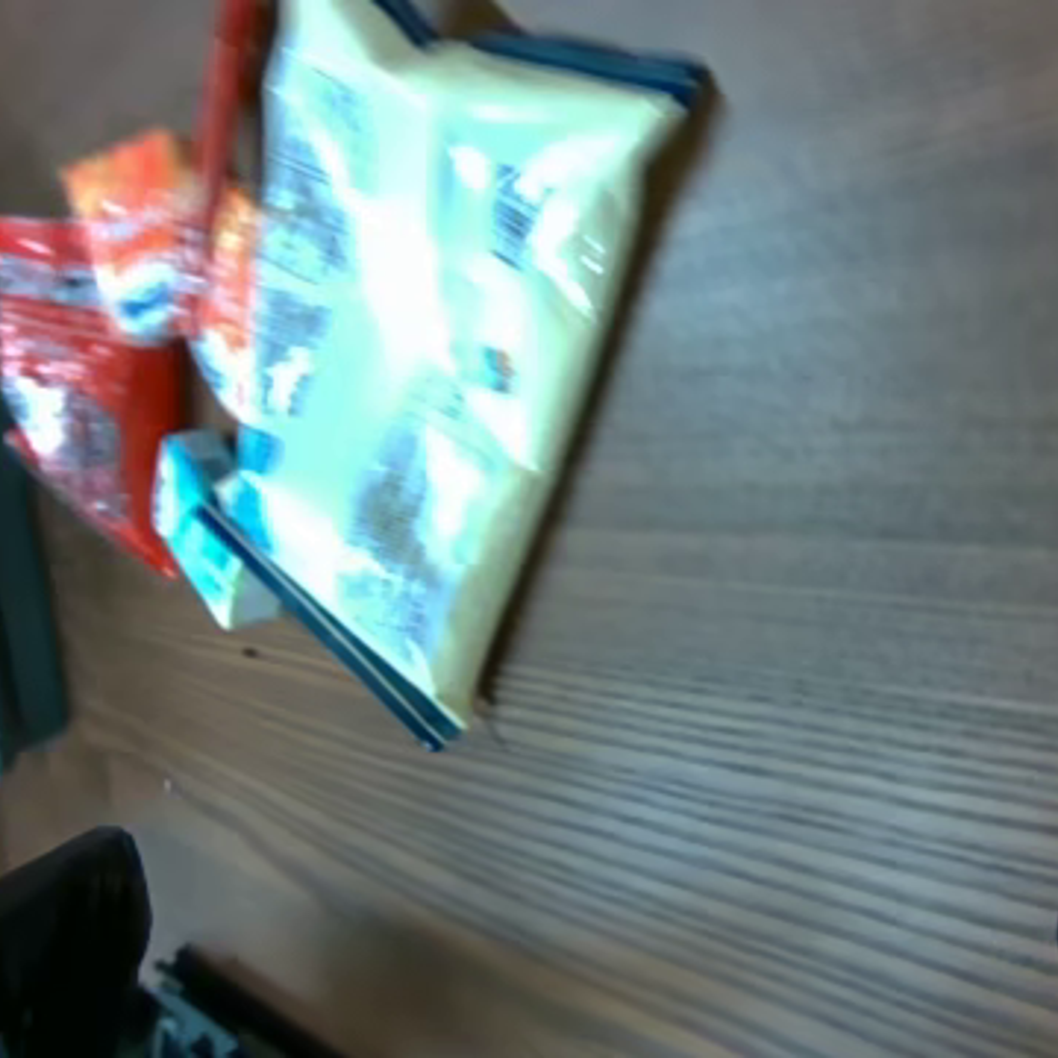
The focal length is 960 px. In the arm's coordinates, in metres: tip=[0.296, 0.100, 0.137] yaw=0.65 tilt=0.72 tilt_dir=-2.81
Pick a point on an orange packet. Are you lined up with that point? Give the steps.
Orange packet: at (127, 186)
Going straight down, the gripper lands at: (1041, 581)
Gap right in the picture ≈ -0.344 m
Gap up in the picture ≈ 0.103 m
Picture right, in the arm's axes = (cos(yaw), sin(yaw)) = (cos(0.65), sin(0.65)) = (0.796, 0.605)
Picture up, in the arm's axes = (-sin(yaw), cos(yaw)) = (-0.605, 0.796)
Move = gap right * picture right + gap up * picture up = -0.344 * (0.796, 0.605) + 0.103 * (-0.605, 0.796) = (-0.336, -0.126) m
Target = tip + move = (0.296, 0.100) + (-0.336, -0.126) = (-0.040, -0.026) m
Length of the move = sqrt((-0.336)^2 + (-0.126)^2) = 0.359 m
Lined up (within 0.02 m)? 0.359 >= 0.02, so no
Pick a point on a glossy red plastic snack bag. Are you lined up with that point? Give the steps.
Glossy red plastic snack bag: at (89, 383)
Going straight down, the gripper lands at: (1041, 581)
Gap right in the picture ≈ -0.389 m
Gap up in the picture ≈ 0.025 m
Picture right, in the arm's axes = (cos(yaw), sin(yaw)) = (cos(0.65), sin(0.65)) = (0.796, 0.605)
Picture up, in the arm's axes = (-sin(yaw), cos(yaw)) = (-0.605, 0.796)
Move = gap right * picture right + gap up * picture up = -0.389 * (0.796, 0.605) + 0.025 * (-0.605, 0.796) = (-0.325, -0.215) m
Target = tip + move = (0.296, 0.100) + (-0.325, -0.215) = (-0.029, -0.115) m
Length of the move = sqrt((-0.325)^2 + (-0.215)^2) = 0.390 m
Lined up (within 0.02 m)? 0.390 >= 0.02, so no
